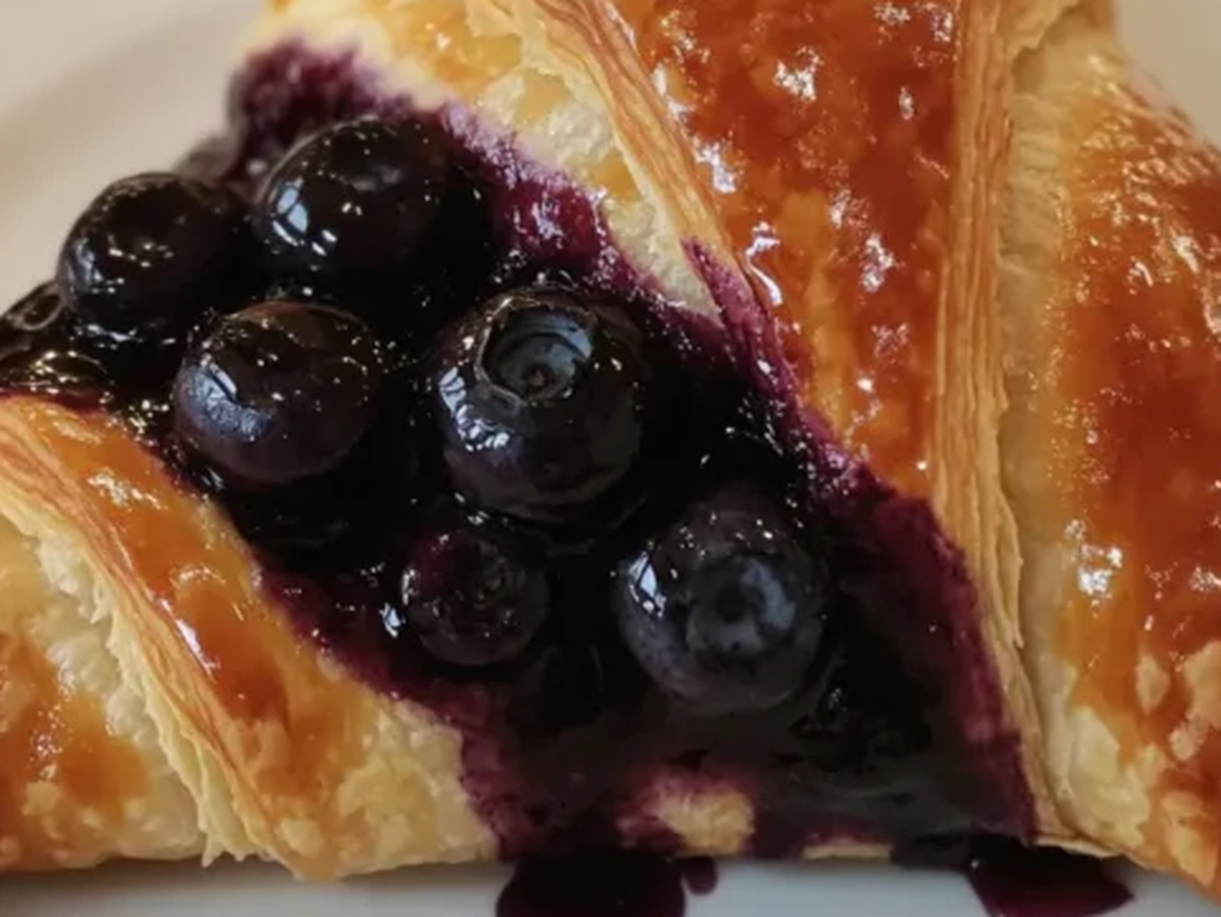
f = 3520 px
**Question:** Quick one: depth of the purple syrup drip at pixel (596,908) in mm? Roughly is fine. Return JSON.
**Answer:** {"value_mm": 269}

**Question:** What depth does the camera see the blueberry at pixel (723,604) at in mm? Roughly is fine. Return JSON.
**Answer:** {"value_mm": 256}

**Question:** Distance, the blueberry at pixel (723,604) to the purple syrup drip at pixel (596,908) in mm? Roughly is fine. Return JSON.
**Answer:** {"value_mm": 28}

